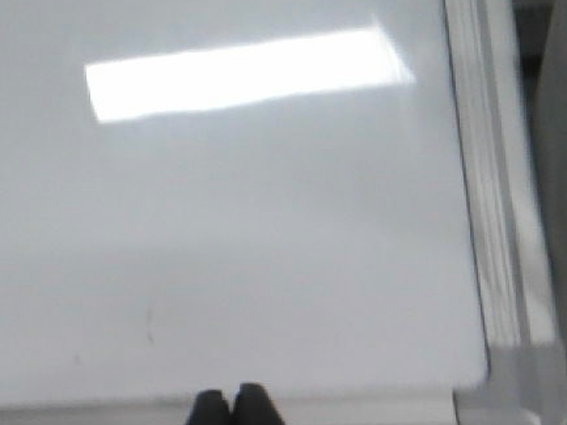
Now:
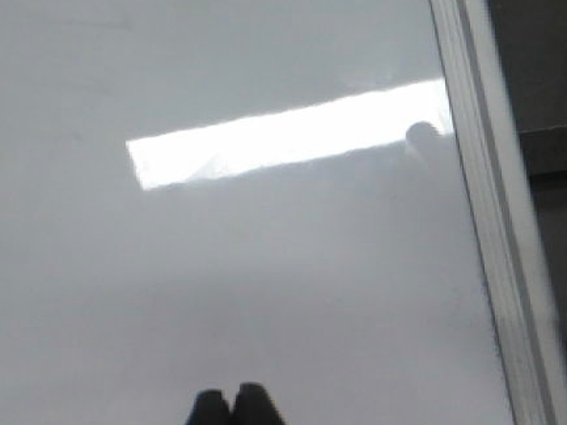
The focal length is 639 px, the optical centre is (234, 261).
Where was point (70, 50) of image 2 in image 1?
out of view
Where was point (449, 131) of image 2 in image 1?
out of view
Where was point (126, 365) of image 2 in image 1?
[44, 108]
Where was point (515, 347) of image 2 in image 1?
[470, 96]
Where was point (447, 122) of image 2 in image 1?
out of view
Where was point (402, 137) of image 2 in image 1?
out of view
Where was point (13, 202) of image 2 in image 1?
out of view
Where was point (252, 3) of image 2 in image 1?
out of view
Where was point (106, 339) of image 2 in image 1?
[23, 80]
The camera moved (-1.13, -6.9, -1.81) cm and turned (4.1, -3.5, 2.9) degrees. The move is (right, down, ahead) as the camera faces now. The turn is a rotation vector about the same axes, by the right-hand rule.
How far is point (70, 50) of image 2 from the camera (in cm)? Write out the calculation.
Match in image 1: out of view, so can't triangulate
Estimated depth ≈ 26.6 cm
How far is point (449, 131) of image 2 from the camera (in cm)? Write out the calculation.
Match in image 1: out of view, so can't triangulate
Estimated depth ≈ 23.9 cm
